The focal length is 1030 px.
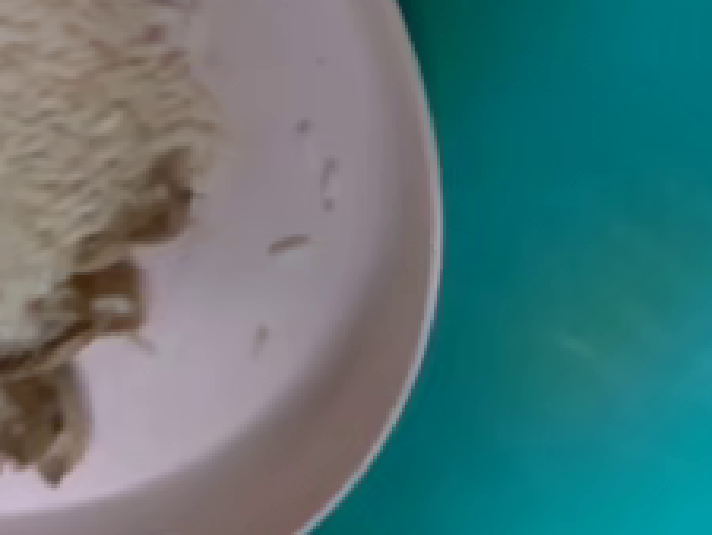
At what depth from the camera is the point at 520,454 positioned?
202mm

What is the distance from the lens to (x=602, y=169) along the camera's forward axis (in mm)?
170

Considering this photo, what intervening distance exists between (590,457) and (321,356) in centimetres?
5.7

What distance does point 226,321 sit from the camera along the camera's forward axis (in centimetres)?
19.1

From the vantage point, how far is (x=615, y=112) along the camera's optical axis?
165 mm

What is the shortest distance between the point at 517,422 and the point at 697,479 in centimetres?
3.9

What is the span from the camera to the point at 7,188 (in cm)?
17.4

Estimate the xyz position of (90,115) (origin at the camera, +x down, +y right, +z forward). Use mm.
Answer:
(-23, -39, 169)

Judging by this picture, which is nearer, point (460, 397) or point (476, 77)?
point (476, 77)

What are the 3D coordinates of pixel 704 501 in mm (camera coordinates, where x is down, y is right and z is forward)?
(48, 71, 202)

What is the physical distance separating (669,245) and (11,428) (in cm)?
11.9

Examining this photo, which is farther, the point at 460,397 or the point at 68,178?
the point at 460,397

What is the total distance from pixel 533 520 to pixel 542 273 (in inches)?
2.29

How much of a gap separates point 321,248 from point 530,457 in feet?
0.20

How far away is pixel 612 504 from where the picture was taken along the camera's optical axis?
205 millimetres

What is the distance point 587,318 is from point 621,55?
50 millimetres

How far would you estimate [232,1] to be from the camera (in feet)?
0.53

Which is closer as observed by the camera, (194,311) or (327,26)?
(327,26)

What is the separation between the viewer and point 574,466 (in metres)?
0.20

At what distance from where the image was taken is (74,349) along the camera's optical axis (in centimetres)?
18.8

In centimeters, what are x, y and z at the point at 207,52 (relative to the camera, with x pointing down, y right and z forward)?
(-3.3, -2.2, 16.5)
